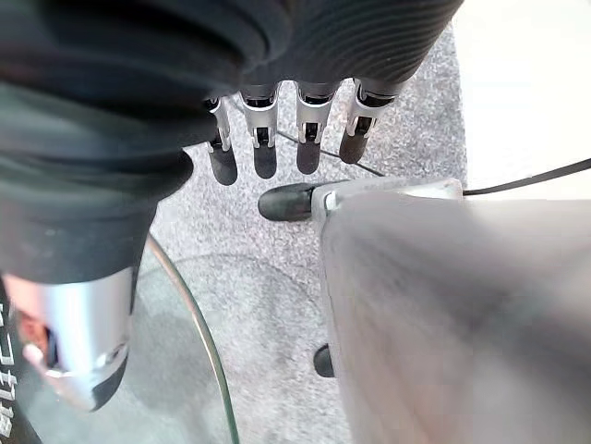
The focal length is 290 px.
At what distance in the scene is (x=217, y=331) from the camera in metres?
0.618

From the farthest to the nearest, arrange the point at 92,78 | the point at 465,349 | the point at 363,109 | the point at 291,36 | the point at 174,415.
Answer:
1. the point at 174,415
2. the point at 363,109
3. the point at 465,349
4. the point at 291,36
5. the point at 92,78

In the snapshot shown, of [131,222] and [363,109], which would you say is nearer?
[131,222]

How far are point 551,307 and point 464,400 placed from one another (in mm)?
52

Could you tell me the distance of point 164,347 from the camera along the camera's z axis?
632 mm

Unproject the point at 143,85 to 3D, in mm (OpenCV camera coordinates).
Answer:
(-19, -21, 41)

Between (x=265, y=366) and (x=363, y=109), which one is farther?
(x=265, y=366)

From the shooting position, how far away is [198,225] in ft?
1.931

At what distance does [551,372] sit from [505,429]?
0.043 meters

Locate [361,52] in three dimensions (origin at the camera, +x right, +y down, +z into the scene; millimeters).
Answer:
(19, -44, 71)

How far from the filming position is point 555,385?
7.3 centimetres

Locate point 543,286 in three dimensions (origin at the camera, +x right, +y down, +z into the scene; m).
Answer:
(0.085, 0.016, 0.095)

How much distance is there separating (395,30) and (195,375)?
0.700 metres

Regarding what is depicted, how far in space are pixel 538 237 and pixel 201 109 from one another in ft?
0.456

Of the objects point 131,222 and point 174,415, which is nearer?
point 131,222

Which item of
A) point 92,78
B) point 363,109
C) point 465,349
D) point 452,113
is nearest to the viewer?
point 92,78

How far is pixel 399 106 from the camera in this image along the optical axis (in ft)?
1.801

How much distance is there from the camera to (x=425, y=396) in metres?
0.131

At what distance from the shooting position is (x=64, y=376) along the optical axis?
0.215 ft

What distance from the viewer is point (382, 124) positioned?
555mm

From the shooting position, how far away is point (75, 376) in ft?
0.178

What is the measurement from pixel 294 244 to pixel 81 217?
55.0 centimetres

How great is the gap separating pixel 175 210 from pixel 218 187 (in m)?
0.100
